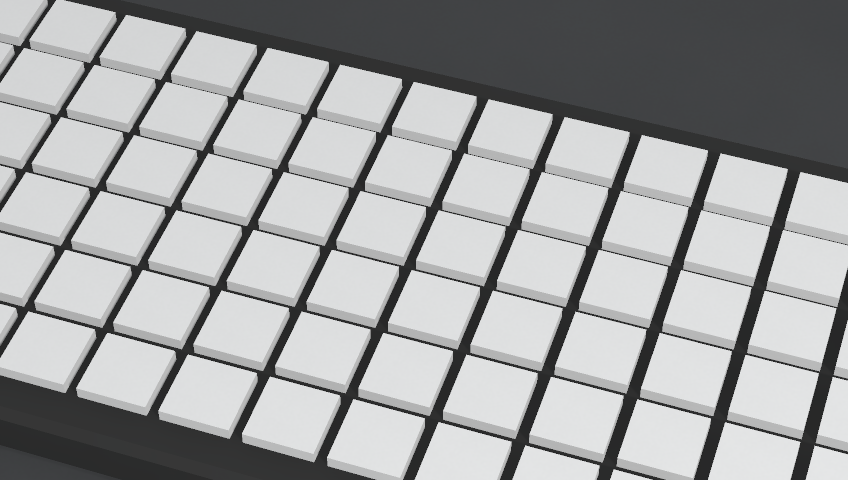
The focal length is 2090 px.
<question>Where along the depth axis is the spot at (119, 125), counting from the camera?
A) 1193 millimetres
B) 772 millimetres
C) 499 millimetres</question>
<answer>C</answer>
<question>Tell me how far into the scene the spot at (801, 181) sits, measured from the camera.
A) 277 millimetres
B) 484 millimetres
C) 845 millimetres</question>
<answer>B</answer>
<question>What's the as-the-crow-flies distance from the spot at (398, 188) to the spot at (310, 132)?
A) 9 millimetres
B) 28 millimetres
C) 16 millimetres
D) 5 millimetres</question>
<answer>B</answer>
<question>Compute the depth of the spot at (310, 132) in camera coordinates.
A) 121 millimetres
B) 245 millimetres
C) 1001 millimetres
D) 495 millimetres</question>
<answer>D</answer>
